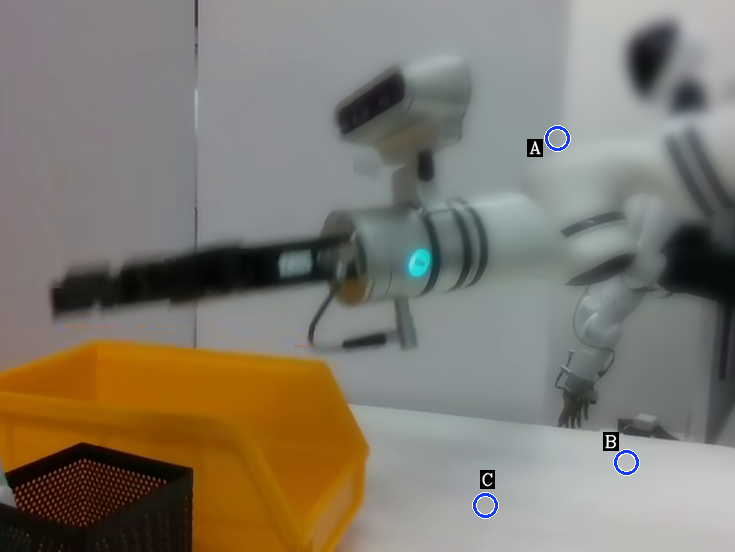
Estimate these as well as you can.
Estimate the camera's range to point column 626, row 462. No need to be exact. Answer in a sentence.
The distance between the camera and point column 626, row 462 comes out to 0.68 meters.
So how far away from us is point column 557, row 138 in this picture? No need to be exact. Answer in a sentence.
The image puts point column 557, row 138 at a depth of 0.77 meters.
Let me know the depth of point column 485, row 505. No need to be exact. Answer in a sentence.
Seen from the camera, point column 485, row 505 lies at a depth of 0.58 meters.
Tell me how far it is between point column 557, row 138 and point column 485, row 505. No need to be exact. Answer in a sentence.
The estimated distance from point column 485, row 505 to point column 557, row 138 is 0.39 meters.
